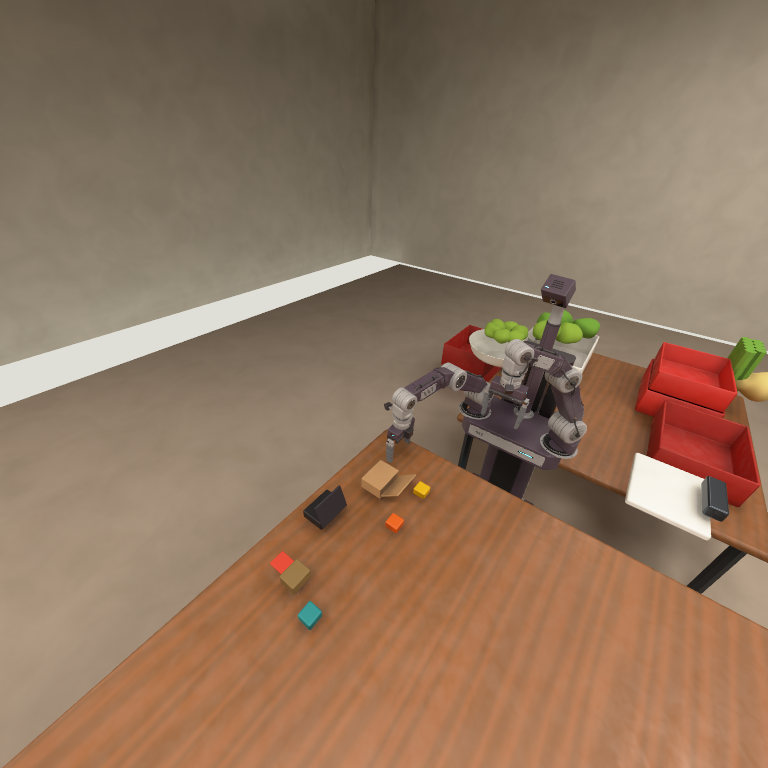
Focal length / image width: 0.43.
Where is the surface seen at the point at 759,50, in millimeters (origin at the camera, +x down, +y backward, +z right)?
(-3260, -3419, 3671)

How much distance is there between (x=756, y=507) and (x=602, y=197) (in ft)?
14.517

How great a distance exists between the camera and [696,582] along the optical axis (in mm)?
1718

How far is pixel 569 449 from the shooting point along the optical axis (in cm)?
139.0

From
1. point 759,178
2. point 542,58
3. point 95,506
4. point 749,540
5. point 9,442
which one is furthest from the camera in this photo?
point 542,58

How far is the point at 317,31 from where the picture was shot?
468.3 centimetres

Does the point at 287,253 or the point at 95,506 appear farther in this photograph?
the point at 287,253

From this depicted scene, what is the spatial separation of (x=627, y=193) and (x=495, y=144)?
1925 millimetres

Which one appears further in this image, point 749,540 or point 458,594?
point 749,540

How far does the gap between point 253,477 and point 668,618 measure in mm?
2211

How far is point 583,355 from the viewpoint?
2.741 m

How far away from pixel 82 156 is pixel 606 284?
6332mm

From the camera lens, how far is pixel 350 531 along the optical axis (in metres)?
1.203

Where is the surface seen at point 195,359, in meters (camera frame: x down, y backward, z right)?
(-0.255, -3.634, -1.958)

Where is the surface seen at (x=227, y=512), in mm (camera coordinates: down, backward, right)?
(797, -2170, -971)

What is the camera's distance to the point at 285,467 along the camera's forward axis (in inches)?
97.87

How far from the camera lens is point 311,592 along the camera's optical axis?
40.76 inches

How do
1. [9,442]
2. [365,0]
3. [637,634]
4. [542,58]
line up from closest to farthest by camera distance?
1. [637,634]
2. [9,442]
3. [542,58]
4. [365,0]

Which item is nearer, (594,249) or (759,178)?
(759,178)

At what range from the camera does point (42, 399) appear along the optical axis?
9.849 ft

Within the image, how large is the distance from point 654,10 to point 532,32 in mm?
1269

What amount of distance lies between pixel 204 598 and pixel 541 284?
587.0 cm

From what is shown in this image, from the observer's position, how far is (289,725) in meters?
0.799
